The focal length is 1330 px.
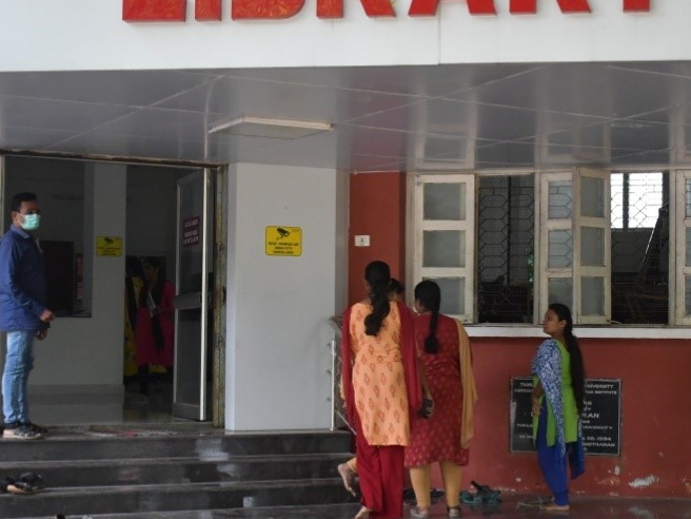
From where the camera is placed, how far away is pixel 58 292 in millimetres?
15346

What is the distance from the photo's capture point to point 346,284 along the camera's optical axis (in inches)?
448

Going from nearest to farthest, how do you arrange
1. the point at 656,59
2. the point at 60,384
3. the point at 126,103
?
the point at 656,59 < the point at 126,103 < the point at 60,384

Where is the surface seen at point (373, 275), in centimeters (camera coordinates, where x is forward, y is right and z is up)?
(861, 18, -11)

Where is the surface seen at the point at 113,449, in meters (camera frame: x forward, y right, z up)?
(10.06, -1.73, -1.43)

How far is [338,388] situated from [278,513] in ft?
5.26

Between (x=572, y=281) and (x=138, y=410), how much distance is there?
476 centimetres

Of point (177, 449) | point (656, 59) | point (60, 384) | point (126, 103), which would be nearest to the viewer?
point (656, 59)

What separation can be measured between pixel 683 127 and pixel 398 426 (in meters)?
2.82

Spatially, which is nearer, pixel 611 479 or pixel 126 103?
pixel 126 103

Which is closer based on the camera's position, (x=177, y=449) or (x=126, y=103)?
(x=126, y=103)

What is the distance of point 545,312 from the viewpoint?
1079 cm

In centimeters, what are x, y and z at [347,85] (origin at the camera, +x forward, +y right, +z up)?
(800, 1, 104)

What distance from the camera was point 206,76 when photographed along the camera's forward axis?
7822 millimetres

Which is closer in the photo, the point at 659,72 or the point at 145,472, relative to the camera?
the point at 659,72

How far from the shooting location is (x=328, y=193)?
1124 centimetres

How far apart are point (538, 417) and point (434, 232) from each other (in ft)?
7.64

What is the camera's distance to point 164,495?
9.76 meters

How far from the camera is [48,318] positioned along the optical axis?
9921 mm

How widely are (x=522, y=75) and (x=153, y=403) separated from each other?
8011 mm

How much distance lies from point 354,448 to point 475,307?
1.56 metres

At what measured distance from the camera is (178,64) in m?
7.60

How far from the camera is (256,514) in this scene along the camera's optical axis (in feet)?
31.7
